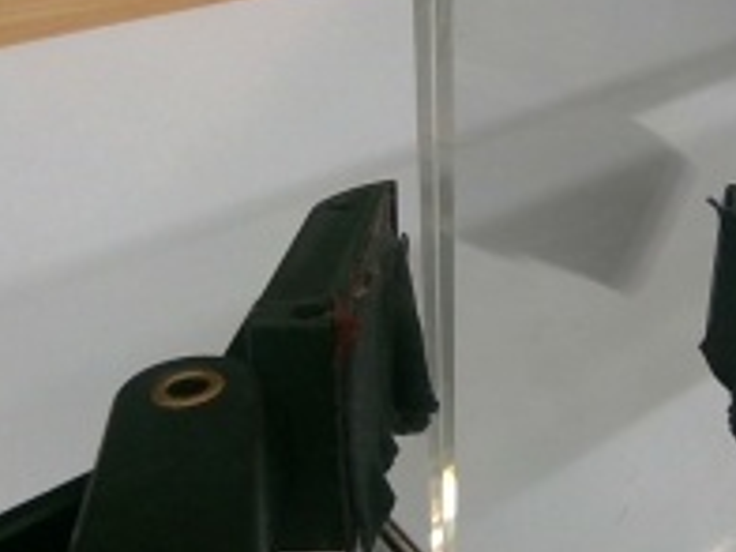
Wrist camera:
camera-nearest of the spot at (x=39, y=392) and the spot at (x=43, y=16): spot at (x=39, y=392)
the spot at (x=482, y=523) observed depth (centimetres): 18.0
d(the spot at (x=43, y=16), the spot at (x=212, y=118)) (centimetres): 13.1
farther of the spot at (x=294, y=84) and the spot at (x=264, y=204): spot at (x=294, y=84)
the spot at (x=212, y=118) range from camera (centimetres): 28.6
the spot at (x=178, y=73) distance from lens (centimetres): 30.5
est. distance the spot at (x=264, y=204) to the spot at (x=294, y=84) (centimetres): 6.7
